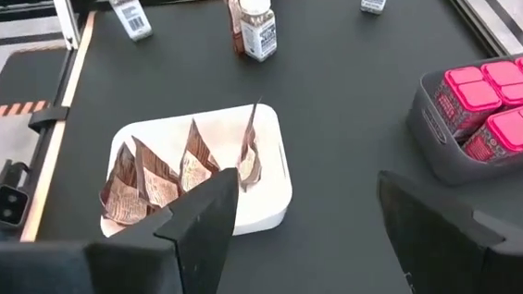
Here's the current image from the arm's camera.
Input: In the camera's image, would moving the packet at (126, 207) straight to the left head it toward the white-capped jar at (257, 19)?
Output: No
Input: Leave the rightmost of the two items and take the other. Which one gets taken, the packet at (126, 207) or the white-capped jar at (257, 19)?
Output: The packet
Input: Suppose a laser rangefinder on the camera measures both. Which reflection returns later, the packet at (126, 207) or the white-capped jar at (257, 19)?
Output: The white-capped jar
